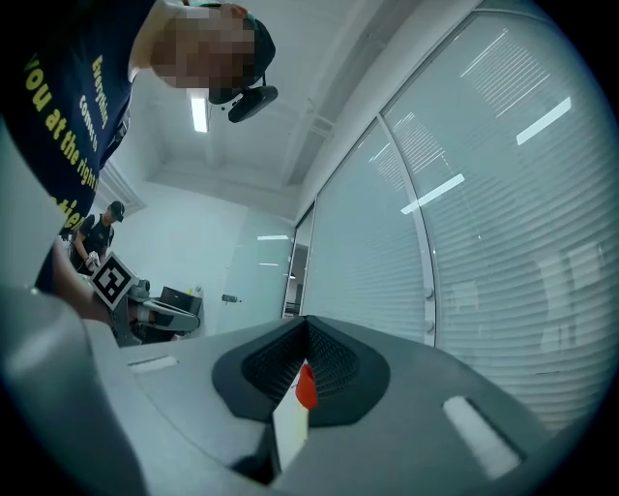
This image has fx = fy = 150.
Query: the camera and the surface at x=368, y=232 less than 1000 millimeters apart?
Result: Yes
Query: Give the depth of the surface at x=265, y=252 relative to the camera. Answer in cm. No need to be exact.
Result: 208 centimeters
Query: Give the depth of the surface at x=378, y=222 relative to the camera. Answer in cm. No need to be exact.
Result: 67 centimeters
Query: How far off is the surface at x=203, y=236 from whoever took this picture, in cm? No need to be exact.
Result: 191 centimeters
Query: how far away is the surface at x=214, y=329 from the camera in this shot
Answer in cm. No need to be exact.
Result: 162 centimeters
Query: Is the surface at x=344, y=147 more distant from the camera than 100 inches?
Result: No
